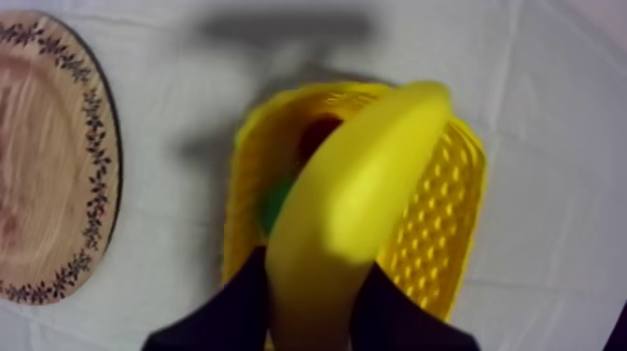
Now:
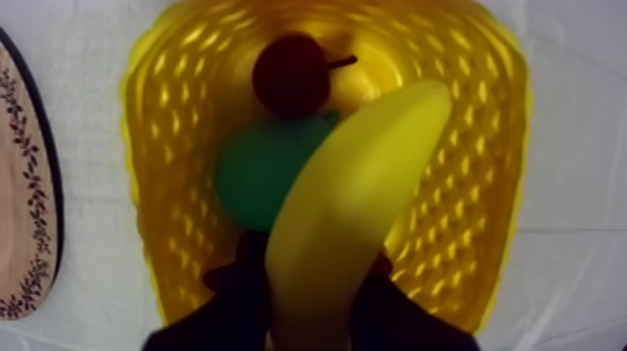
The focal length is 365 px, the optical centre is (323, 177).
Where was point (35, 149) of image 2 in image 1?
[108, 161]
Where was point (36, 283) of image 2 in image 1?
[73, 274]
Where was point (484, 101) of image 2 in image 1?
[455, 180]
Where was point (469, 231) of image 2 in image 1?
[436, 268]
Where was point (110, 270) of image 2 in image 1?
[147, 272]
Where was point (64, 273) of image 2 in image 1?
[104, 270]
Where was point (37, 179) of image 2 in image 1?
[103, 186]
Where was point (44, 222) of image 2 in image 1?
[99, 223]
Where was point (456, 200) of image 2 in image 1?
[428, 247]
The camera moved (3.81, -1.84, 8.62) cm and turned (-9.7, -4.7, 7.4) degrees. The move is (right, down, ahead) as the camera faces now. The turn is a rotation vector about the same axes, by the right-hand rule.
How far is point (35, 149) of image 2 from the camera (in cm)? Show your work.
Match in image 1: (108, 161)
Lens distortion: too large to triangulate
Estimated depth ≈ 19.7 cm
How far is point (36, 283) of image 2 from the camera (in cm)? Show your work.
Match in image 1: (73, 274)
Lens distortion: too large to triangulate
Estimated depth ≈ 23.0 cm
